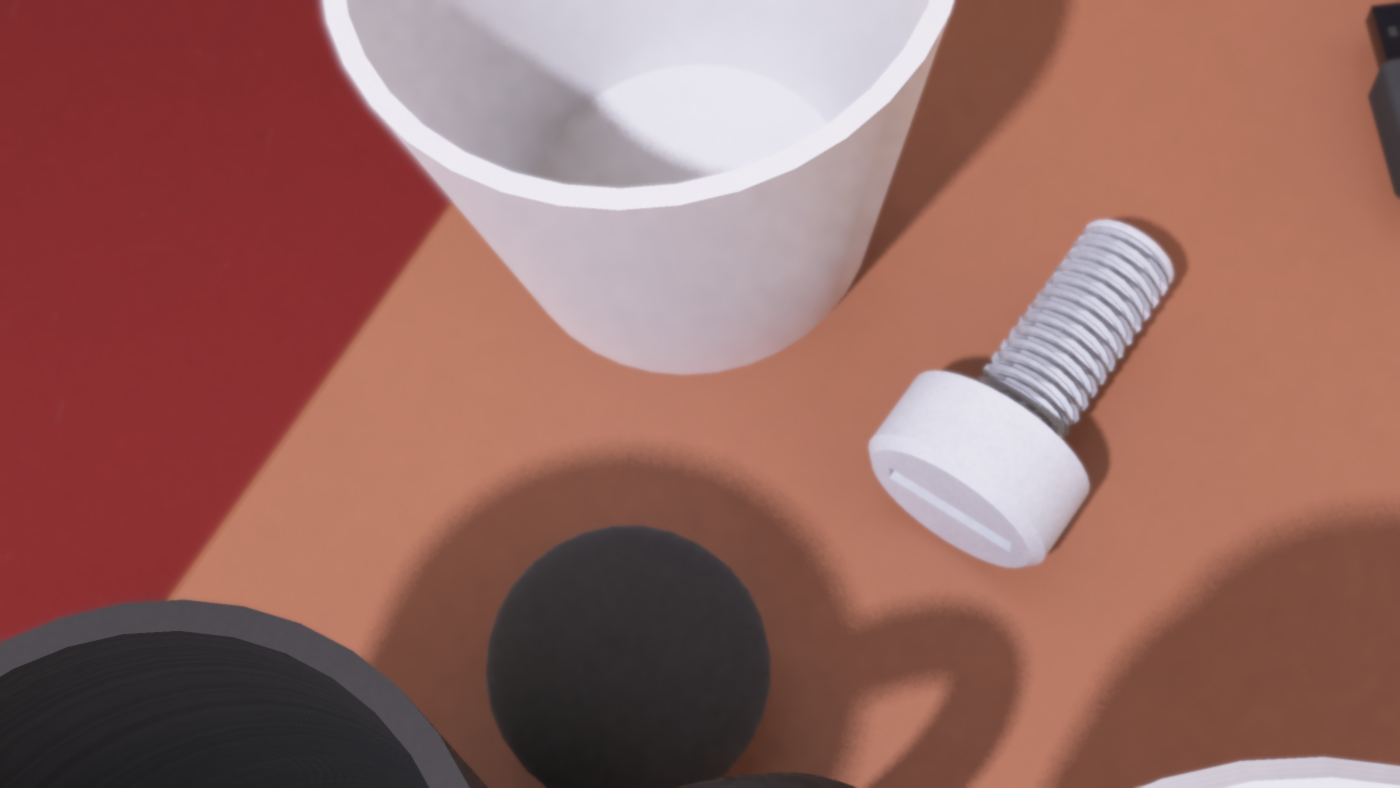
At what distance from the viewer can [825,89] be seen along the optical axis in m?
0.308

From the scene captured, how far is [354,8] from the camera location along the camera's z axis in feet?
0.808

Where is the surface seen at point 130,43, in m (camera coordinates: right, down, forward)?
(-0.422, -0.260, 1.382)

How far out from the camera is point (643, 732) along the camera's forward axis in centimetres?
24.2

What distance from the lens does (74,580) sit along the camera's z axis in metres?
1.210

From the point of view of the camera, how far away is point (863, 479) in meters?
0.291

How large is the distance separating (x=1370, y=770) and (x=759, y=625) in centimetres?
12.5

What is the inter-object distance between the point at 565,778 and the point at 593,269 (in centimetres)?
6.8

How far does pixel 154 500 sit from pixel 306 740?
42.04 inches

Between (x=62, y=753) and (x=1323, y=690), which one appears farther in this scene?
(x=1323, y=690)

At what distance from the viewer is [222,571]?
0.294 meters

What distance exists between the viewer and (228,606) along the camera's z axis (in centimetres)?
17.1

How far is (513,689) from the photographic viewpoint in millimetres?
248

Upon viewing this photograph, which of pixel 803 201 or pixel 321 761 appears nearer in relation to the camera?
pixel 321 761

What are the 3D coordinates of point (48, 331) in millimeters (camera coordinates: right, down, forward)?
(-450, -43, 1288)

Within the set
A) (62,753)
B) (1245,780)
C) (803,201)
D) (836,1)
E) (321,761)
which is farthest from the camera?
(836,1)

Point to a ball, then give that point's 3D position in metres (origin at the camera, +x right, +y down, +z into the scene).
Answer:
[628,663], at (-0.009, 0.035, 0.242)

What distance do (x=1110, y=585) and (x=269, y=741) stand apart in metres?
0.132
